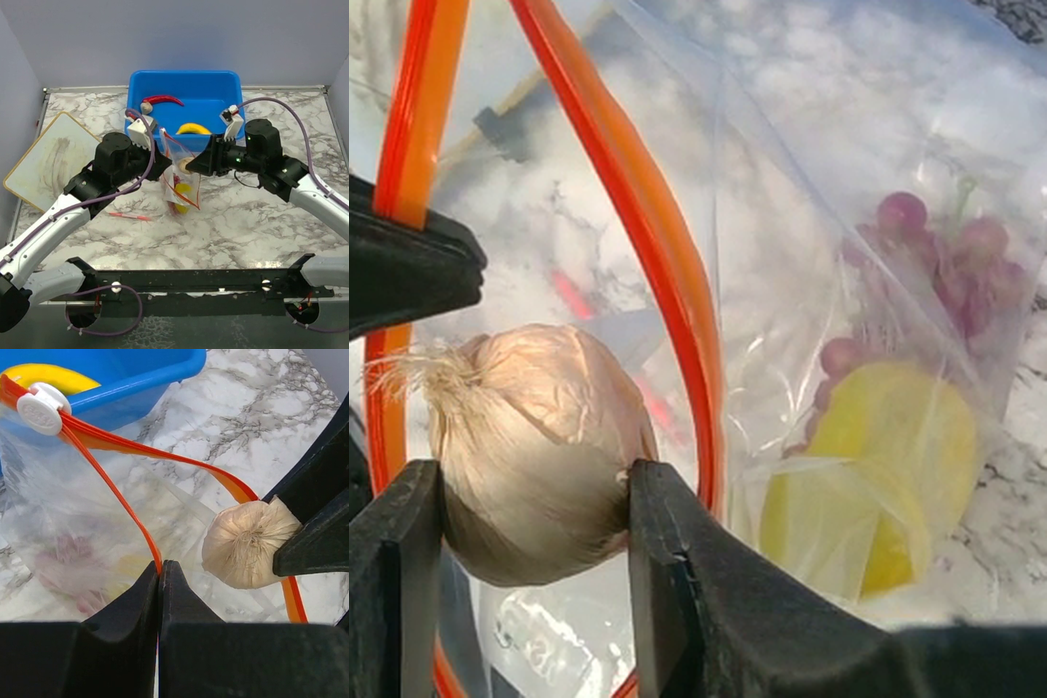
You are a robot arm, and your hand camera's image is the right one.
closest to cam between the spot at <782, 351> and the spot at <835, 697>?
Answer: The spot at <835, 697>
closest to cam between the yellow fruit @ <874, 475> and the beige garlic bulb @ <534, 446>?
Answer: The beige garlic bulb
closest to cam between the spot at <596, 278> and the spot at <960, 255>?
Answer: The spot at <960, 255>
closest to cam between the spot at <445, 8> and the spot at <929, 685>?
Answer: The spot at <929, 685>
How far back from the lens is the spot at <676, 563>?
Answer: Approximately 9.6 cm
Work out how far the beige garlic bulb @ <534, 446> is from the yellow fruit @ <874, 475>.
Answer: Approximately 18.1 cm
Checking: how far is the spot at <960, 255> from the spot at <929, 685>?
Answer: Approximately 34.5 cm
